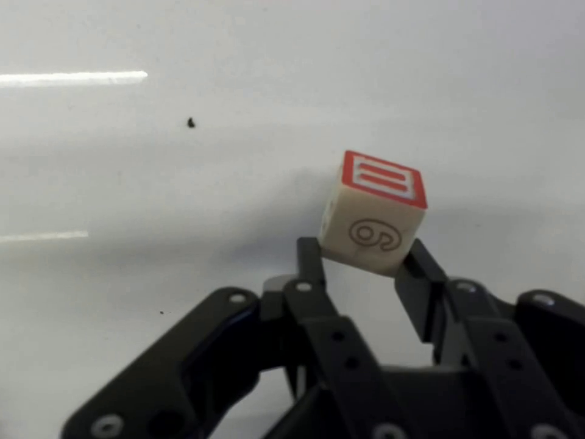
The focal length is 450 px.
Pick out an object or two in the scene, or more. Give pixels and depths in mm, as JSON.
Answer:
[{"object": "small wooden block", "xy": [373, 211], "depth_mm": 144}]

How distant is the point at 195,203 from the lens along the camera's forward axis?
0.654 ft

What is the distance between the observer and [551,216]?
0.747 ft

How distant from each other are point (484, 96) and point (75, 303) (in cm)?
21.0

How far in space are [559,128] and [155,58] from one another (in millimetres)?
177

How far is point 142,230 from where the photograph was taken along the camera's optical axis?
0.201 metres

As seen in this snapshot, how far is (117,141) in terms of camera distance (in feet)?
0.597

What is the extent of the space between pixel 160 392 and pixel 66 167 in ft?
0.434

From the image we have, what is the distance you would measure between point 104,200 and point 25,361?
0.104 meters

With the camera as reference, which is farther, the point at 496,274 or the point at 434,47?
the point at 496,274

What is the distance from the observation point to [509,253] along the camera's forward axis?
0.236 meters

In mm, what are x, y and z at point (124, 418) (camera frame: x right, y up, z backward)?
(-30, -36, -79)

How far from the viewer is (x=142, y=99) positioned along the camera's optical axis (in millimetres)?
176

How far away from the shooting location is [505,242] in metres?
0.232

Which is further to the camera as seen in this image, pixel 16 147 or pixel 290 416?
pixel 16 147

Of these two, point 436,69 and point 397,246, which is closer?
point 397,246

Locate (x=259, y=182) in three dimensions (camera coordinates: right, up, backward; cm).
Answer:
(-1.5, 1.6, -19.9)

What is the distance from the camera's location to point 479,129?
201mm
